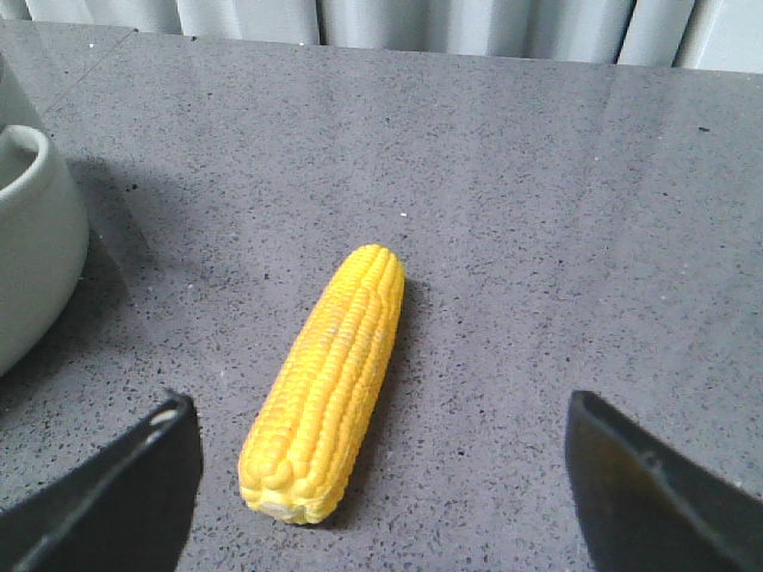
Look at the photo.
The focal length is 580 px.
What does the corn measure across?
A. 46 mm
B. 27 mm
A.
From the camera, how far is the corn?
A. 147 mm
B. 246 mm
B.
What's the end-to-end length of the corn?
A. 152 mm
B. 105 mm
A.
